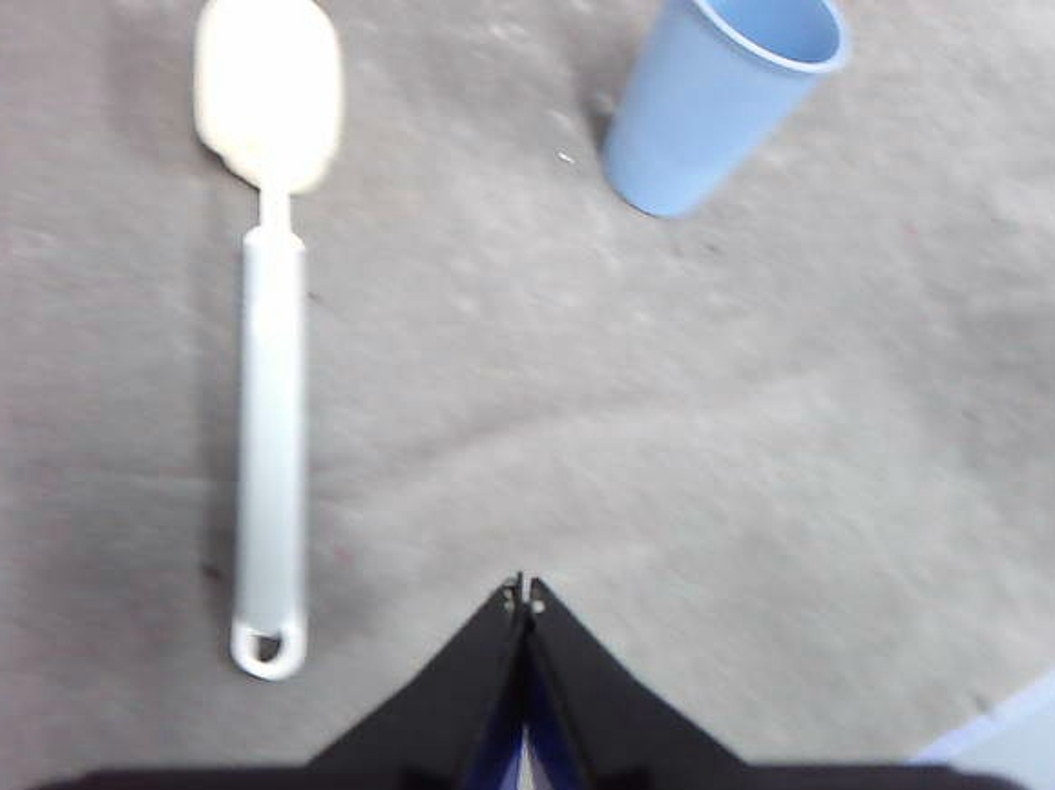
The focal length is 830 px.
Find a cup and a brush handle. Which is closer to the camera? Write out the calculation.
Cup: at (725, 68), depth ≈ 34.2 cm
Brush handle: at (272, 466), depth ≈ 28.8 cm
Compare the depths: 28.8 < 34.2
Closer to the camera: brush handle
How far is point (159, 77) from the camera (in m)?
0.363
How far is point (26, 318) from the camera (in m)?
0.291
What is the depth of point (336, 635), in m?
0.276
